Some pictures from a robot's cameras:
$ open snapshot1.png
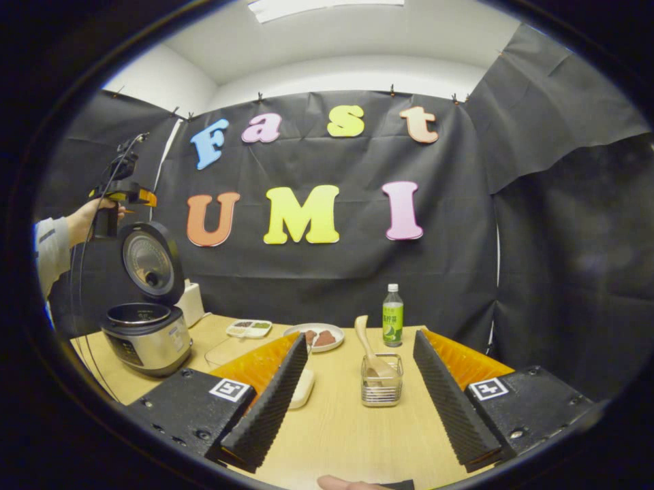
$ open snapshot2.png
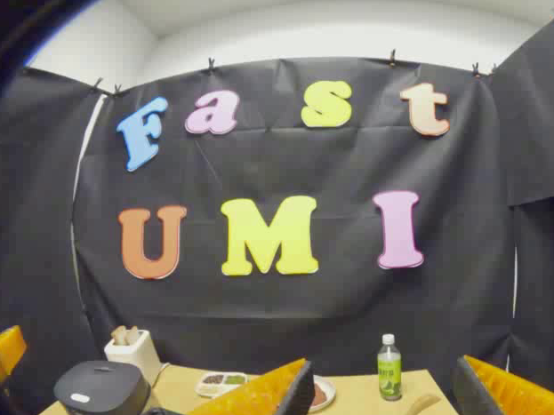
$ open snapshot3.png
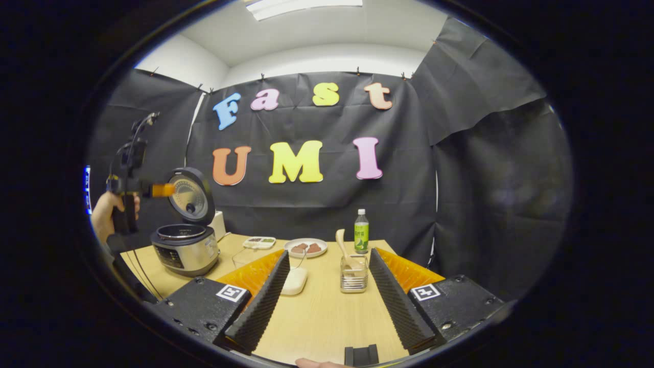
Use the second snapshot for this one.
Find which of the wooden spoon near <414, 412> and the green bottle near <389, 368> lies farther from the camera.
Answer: green bottle
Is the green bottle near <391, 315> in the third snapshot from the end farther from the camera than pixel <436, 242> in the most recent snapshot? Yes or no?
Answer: No.
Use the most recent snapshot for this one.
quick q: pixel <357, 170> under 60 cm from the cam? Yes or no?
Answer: No.
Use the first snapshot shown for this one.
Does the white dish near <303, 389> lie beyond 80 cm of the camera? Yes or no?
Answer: No.
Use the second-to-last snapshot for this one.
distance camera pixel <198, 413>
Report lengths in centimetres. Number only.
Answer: 8.2
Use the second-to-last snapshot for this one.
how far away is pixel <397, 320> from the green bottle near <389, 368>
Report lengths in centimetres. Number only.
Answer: 33.3
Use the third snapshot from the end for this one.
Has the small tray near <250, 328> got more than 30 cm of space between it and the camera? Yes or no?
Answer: Yes.
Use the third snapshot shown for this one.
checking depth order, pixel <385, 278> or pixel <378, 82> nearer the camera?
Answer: pixel <385, 278>
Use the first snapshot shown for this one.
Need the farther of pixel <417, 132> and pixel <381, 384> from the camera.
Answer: pixel <417, 132>
